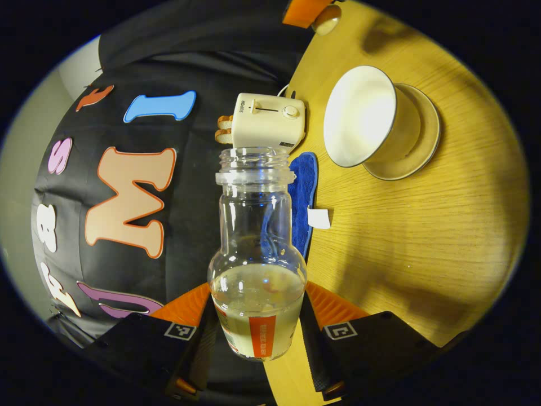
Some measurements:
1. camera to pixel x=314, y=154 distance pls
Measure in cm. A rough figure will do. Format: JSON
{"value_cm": 29}
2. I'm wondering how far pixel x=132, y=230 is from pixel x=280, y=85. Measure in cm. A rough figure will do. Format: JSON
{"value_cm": 76}
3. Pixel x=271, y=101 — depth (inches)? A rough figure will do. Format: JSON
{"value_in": 12}
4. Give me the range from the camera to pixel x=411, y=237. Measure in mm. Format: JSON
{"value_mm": 102}
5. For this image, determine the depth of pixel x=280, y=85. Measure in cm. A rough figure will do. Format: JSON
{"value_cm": 56}
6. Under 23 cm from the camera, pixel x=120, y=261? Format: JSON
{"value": false}
